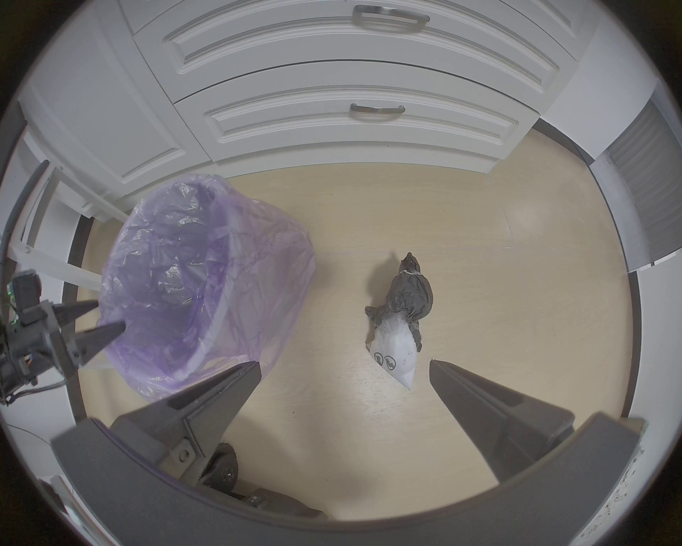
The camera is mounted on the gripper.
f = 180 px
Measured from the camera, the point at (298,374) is 33.1 centimeters away.
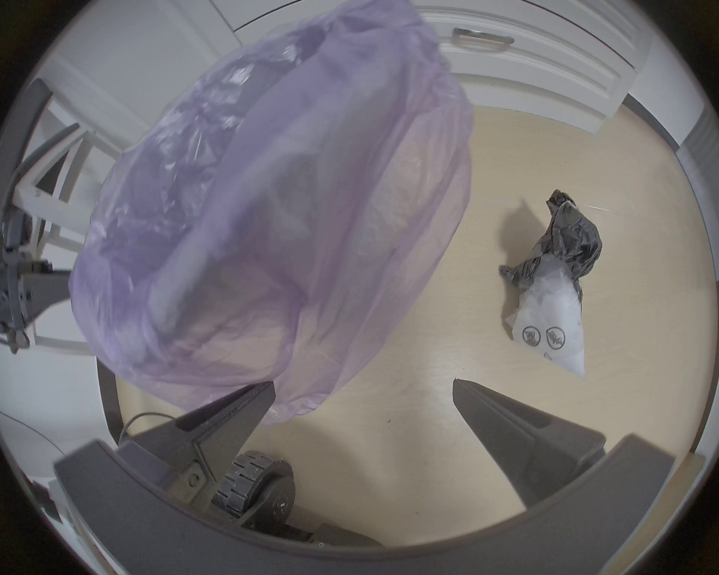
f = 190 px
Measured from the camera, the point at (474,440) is 20.0 centimeters away.
